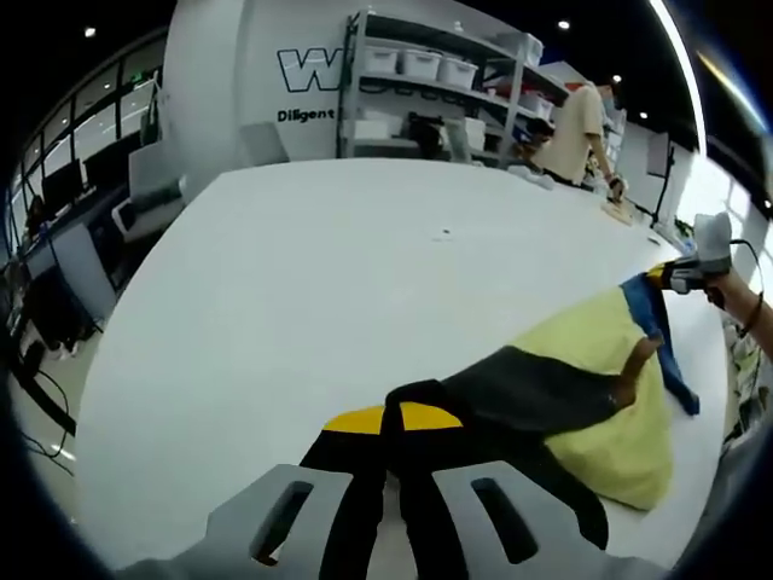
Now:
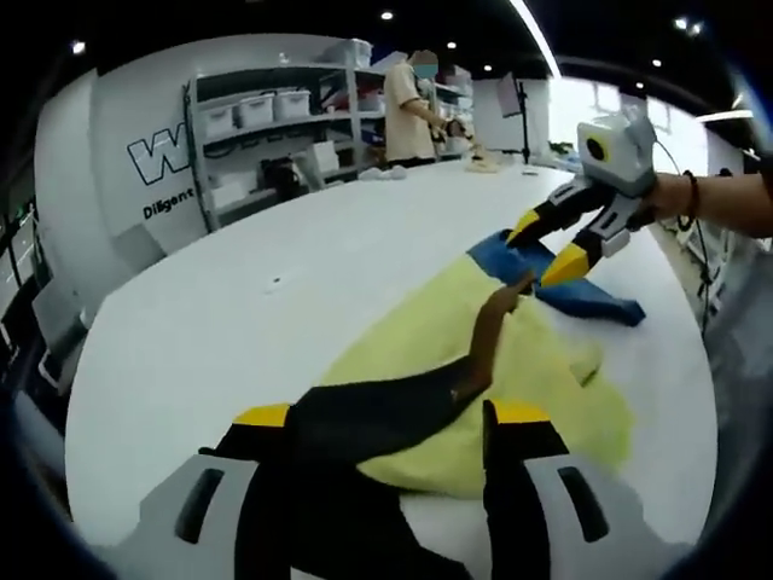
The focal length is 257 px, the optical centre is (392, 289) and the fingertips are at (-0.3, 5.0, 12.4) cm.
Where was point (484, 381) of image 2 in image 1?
[630, 399]
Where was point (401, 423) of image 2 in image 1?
[578, 405]
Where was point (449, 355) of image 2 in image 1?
[609, 369]
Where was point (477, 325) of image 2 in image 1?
[630, 357]
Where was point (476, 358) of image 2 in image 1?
[625, 378]
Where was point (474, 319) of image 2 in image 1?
[629, 351]
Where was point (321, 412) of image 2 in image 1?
[519, 370]
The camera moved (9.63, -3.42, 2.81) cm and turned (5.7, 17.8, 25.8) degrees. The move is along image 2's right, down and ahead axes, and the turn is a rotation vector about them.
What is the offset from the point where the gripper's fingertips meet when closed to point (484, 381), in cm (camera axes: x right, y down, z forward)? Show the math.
Same point in image 1: (630, 399)
Lens distortion: too large to triangulate
Depth by eye ~ 13.7 cm
Right of the camera ~ 5.4 cm
Down from the camera ~ 5.4 cm
Offset = (right, down, depth) - fingertips = (5.4, 5.4, 13.7) - (-0.3, 5.0, 12.4) = (5.7, 0.4, 1.3) cm
Between the fingers? no
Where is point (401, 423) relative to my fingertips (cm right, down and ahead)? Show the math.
Same point in image 1: (578, 405)
Lens distortion: too large to triangulate
Depth by eye ~ 13.2 cm
Right of the camera ~ 0.5 cm
Down from the camera ~ 7.6 cm
Offset = (right, down, depth) - fingertips = (0.5, 7.6, 13.2) - (-0.3, 5.0, 12.4) = (0.8, 2.6, 0.8) cm
Between the fingers? no
